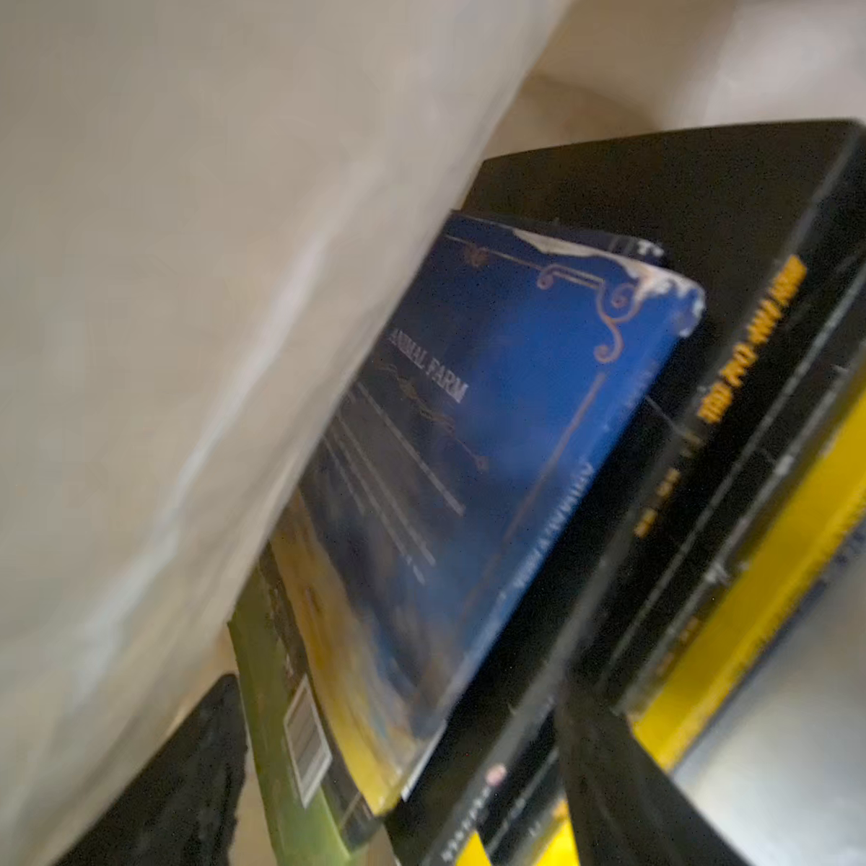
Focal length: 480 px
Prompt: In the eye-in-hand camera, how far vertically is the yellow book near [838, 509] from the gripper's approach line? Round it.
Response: The yellow book near [838, 509] is 2 cm up.

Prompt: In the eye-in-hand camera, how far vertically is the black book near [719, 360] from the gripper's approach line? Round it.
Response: The black book near [719, 360] is 5 cm up.

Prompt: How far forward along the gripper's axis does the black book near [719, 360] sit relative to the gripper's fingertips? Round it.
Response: 4 cm or so.

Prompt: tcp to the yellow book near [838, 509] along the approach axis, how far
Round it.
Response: 3 cm more.

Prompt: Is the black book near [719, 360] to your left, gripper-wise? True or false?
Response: false

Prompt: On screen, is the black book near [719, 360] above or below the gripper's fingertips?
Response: The black book near [719, 360] appears above the gripper's fingertips in the photo.

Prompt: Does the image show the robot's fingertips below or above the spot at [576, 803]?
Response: In the image, the robot's fingertips are above the spot at [576, 803].

